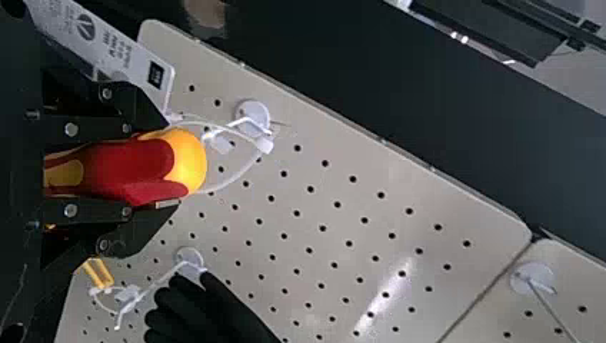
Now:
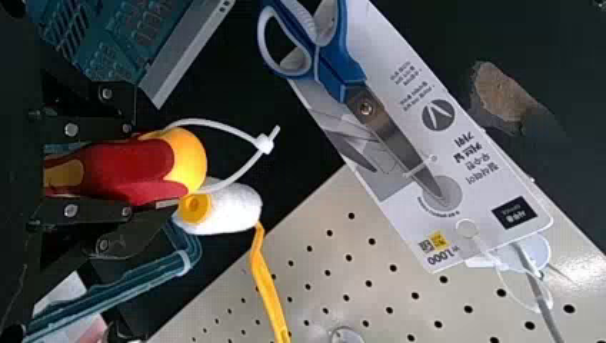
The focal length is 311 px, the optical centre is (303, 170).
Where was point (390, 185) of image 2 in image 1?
hidden
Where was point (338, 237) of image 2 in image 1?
hidden
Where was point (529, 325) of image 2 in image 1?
[285, 175]
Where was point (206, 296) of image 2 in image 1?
[77, 287]
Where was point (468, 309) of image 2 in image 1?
[249, 185]
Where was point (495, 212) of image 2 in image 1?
[149, 82]
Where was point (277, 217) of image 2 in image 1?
hidden
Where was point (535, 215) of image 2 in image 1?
[164, 71]
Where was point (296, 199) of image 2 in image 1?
hidden
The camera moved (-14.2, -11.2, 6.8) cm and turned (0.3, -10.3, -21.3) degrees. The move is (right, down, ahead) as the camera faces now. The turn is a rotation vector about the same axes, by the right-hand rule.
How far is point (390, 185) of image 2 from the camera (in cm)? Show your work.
In image 1: hidden, so can't triangulate
Estimated depth ≈ 19.6 cm
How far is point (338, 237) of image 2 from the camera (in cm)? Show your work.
In image 1: hidden, so can't triangulate
Estimated depth ≈ 30.9 cm
